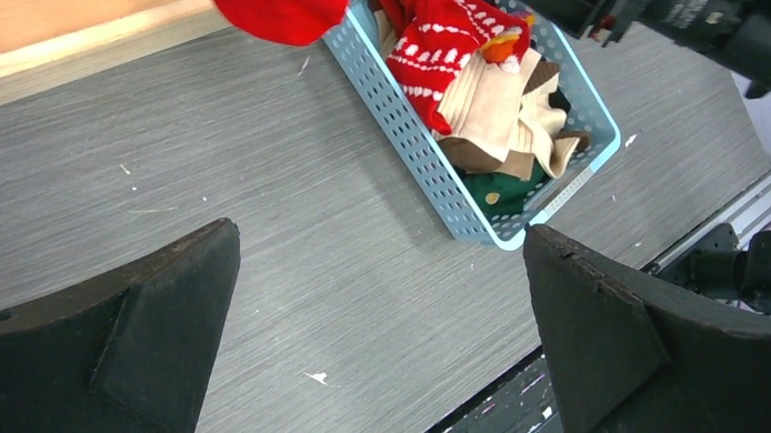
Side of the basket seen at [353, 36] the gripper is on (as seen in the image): right
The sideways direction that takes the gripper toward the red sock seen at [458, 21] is right.
